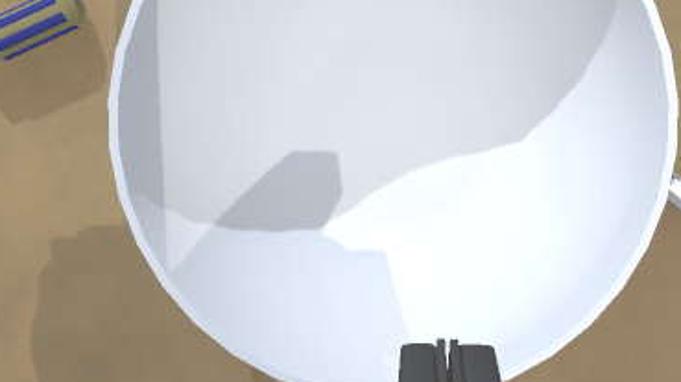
the screwdriver at pixel (19,30) lateral side relative to the gripper: left
TCP approach distance the bowl at pixel (392,111) (cm): 15
L/R offset from the gripper to pixel (268,107) (cm): left 6
the bowl at pixel (392,111) side relative to gripper (left/right): left
the screwdriver at pixel (19,30) distance along gripper axis (cm): 15
